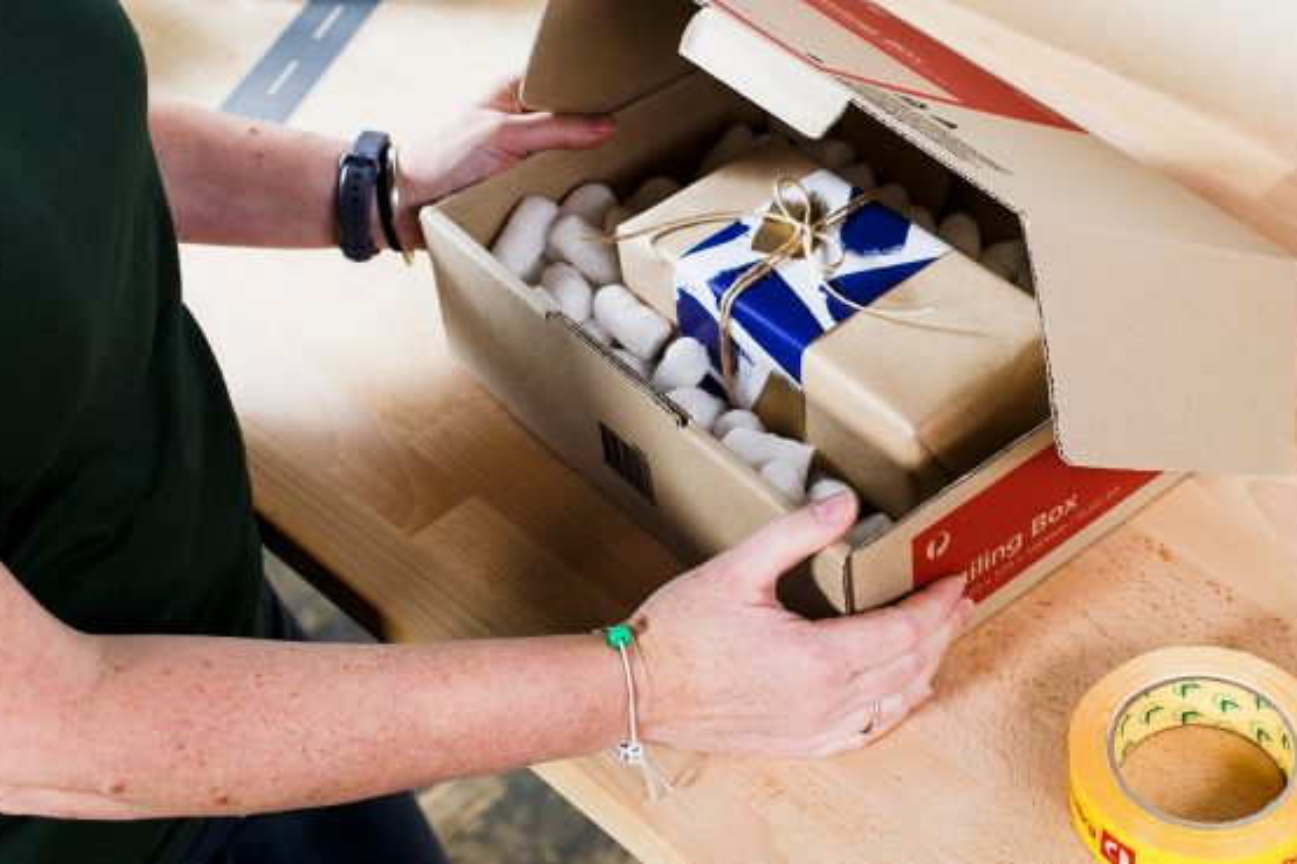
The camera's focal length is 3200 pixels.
The estimated length of the cardboard mailing box at [925, 127] is 0.36 meters.
Taking its longest dimension, the beaded bracelet measures about 0.07 meters.
The distance between the lens and the cardboard mailing box at [925, 127] is 1.34 meters.
